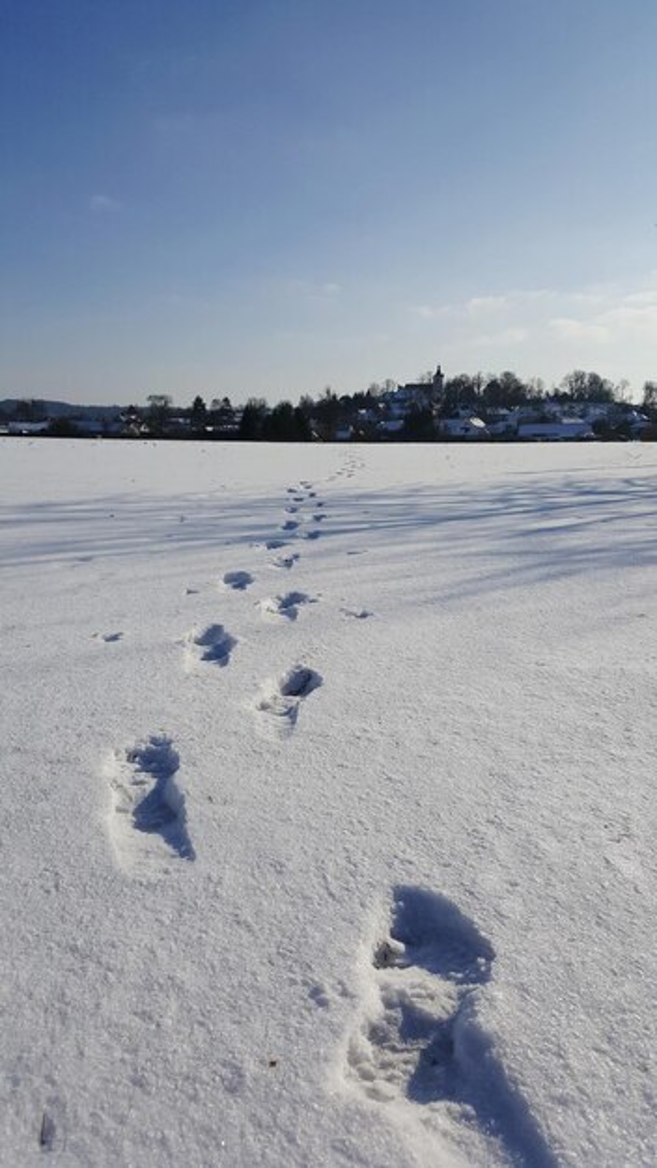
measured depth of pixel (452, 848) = 1.251 meters
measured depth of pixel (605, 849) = 1.244 meters
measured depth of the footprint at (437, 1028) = 0.993 meters
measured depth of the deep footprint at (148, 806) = 1.394 meters
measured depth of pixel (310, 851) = 1.244 meters
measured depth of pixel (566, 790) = 1.401 meters
